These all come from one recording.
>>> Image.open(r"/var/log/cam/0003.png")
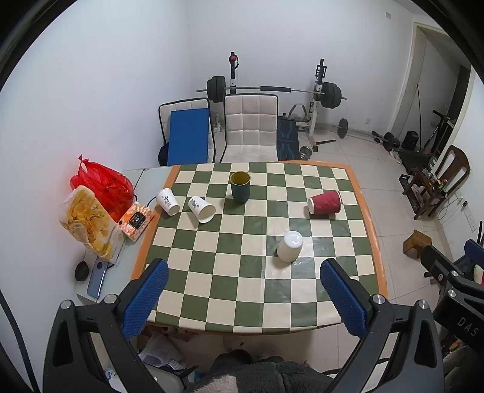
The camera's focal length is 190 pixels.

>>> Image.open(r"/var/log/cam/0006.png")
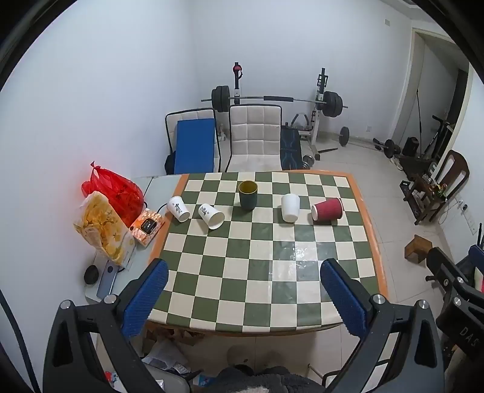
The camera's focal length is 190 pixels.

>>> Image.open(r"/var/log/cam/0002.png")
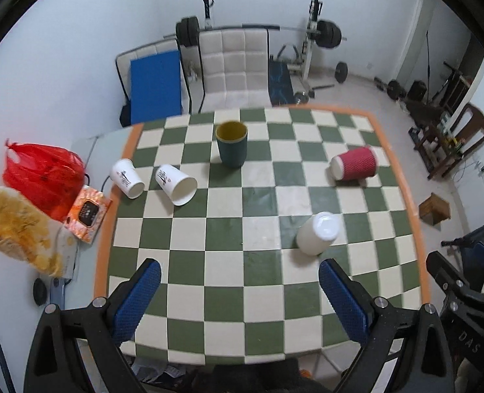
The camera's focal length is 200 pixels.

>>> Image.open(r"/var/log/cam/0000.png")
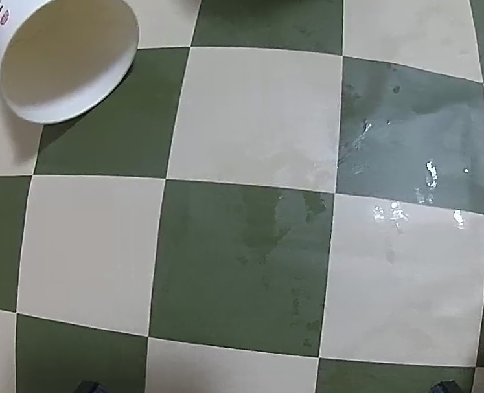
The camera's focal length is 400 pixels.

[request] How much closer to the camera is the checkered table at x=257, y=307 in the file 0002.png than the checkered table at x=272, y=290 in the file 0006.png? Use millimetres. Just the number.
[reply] 183
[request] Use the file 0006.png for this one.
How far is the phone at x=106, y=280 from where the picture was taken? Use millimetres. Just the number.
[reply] 536
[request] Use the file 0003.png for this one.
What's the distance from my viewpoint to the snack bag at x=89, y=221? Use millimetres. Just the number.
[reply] 426
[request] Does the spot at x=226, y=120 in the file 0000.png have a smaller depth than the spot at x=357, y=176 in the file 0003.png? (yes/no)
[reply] yes
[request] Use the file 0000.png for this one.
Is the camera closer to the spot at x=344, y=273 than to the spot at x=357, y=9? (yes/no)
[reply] yes
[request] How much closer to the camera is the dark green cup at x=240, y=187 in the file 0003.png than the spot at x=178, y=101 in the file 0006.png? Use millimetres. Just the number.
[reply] 821
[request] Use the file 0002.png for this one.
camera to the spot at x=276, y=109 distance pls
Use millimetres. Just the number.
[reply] 615
